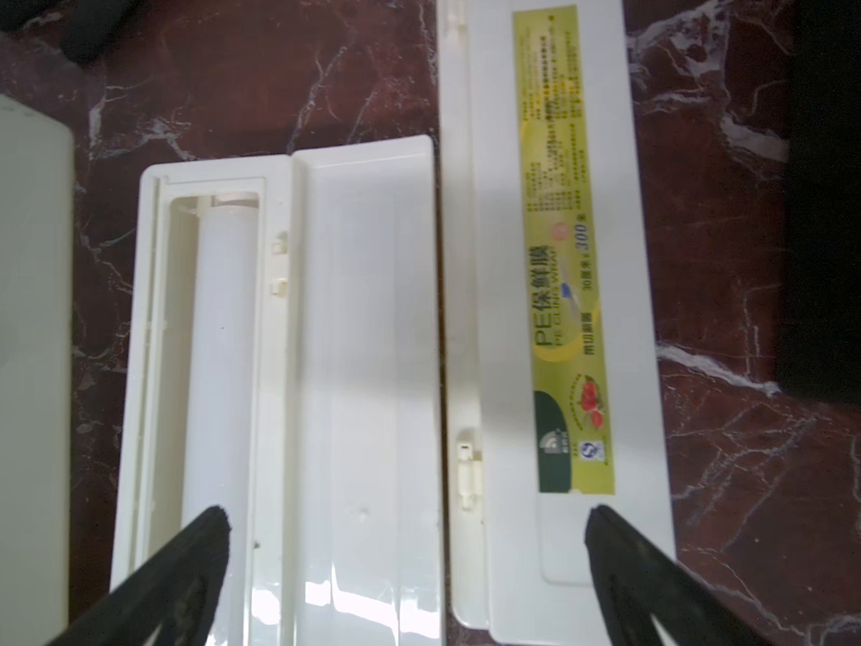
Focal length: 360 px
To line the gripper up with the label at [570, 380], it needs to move 7 centimeters right.
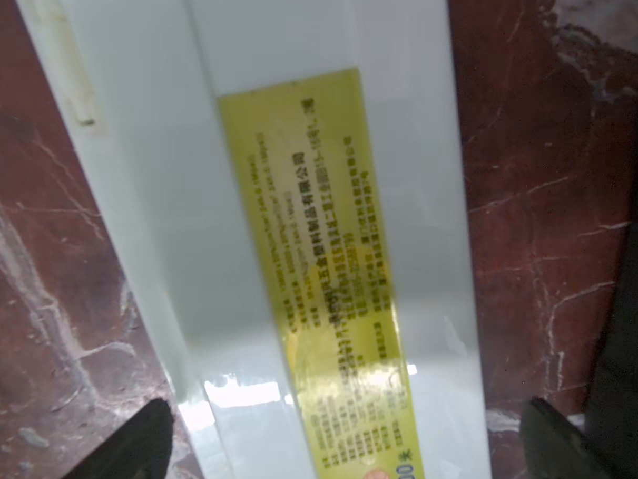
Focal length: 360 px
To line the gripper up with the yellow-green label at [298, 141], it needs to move 1 centimeter left.
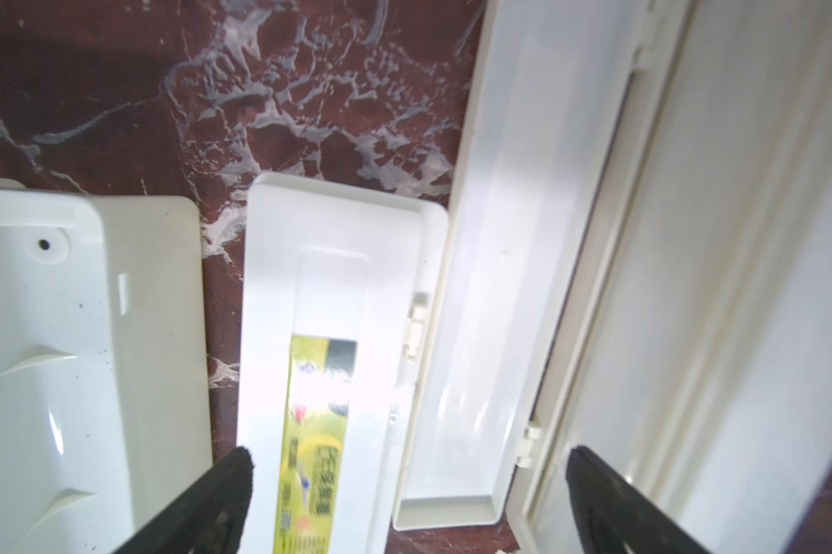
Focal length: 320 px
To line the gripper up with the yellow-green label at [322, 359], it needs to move 4 centimeters left.
